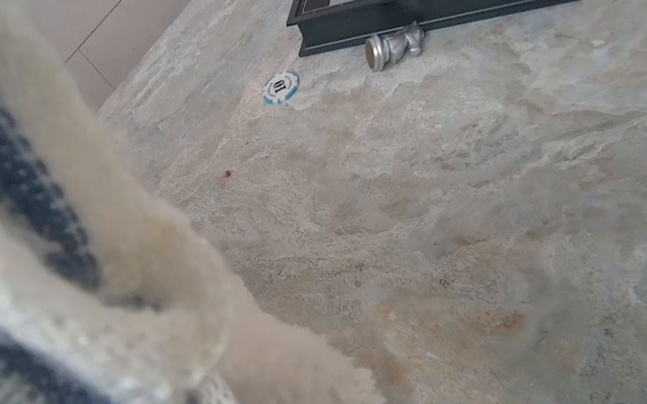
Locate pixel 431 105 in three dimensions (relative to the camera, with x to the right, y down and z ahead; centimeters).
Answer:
(8.6, -7.2, 38.5)

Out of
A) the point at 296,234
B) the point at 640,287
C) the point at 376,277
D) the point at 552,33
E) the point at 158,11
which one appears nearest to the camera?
the point at 640,287

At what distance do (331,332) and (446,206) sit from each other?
121 mm

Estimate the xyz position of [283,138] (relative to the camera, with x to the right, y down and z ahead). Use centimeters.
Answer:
(-4.3, -5.6, 42.4)

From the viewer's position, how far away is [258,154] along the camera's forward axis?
0.42m

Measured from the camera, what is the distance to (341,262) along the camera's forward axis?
0.33 meters

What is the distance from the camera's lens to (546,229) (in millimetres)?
301

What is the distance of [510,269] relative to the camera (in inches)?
11.54

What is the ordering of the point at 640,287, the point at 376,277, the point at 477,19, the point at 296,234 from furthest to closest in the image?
1. the point at 477,19
2. the point at 296,234
3. the point at 376,277
4. the point at 640,287

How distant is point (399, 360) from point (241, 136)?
0.27 meters

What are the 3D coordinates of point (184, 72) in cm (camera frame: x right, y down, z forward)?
(-18.2, -15.3, 54.6)

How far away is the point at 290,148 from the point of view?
414 millimetres

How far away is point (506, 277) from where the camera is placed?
0.955 ft

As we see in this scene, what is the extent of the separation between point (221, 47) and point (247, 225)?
0.877 feet

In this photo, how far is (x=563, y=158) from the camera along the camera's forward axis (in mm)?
324

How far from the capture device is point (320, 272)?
33.4cm

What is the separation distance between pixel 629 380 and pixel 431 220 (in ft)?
0.46

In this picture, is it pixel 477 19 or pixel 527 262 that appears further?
pixel 477 19

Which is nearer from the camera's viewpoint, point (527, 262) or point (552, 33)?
point (527, 262)

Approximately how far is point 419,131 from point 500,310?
0.15 m

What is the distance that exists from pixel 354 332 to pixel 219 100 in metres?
0.31

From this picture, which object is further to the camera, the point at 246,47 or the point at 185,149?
the point at 246,47

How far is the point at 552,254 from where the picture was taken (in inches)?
11.46
